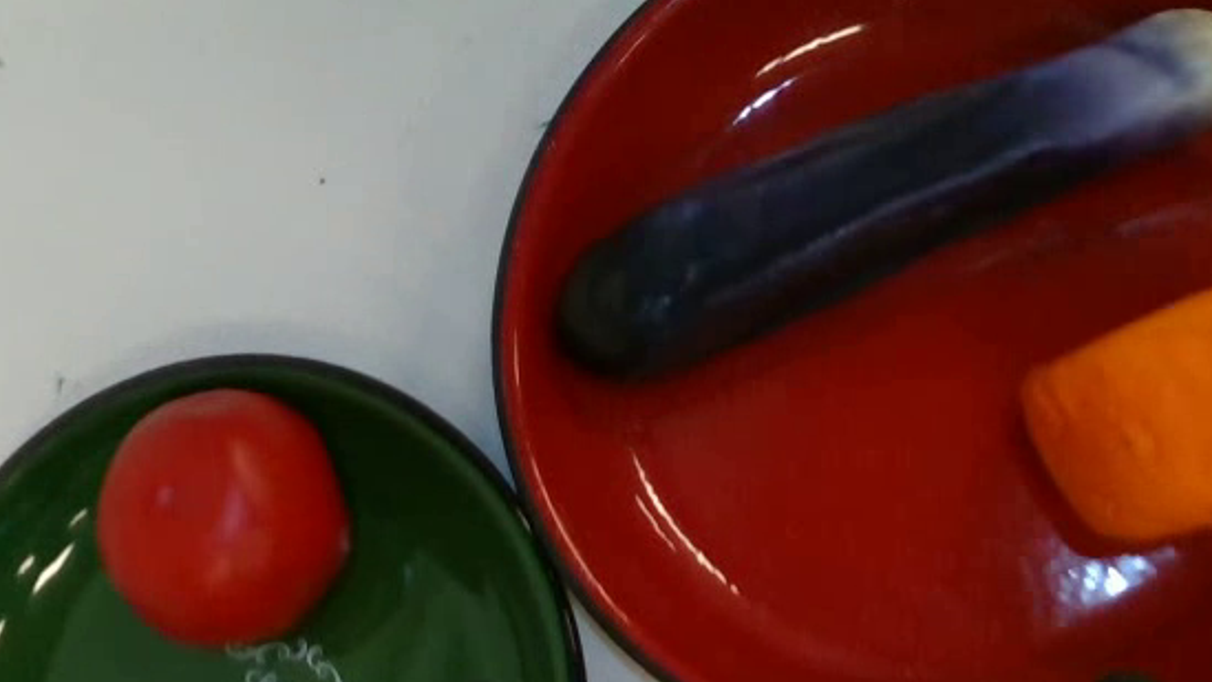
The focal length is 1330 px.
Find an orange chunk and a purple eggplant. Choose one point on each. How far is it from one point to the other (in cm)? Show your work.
Orange chunk: pixel (1149, 409), depth ~ 30.5 cm
Purple eggplant: pixel (870, 179), depth ~ 35.0 cm
Difference in the image plane ~ 8.1 cm
Depth difference = 35.0 - 30.5 = 4.5 cm
Distance = sqrt(difference in the image plane**2 + depth difference**2) = sqrt(8.1**2 + 4.5**2) = 9.3 cm
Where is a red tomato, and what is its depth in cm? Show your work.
Location: (226, 513)
Edges: (180, 397), (261, 640)
Apparent span = sqrt((261 - 180)**2 + (640 - 397)**2) = 256 px
Physical span ~ 7.4 cm
Distance from the camera = focal length * physical span / apparent span = 1330 * 7.4 / 256 = 38.4 cm
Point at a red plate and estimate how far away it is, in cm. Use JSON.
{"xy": [804, 550], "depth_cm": 37.7}
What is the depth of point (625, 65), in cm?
38.5
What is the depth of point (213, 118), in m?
0.46
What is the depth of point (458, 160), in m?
0.43
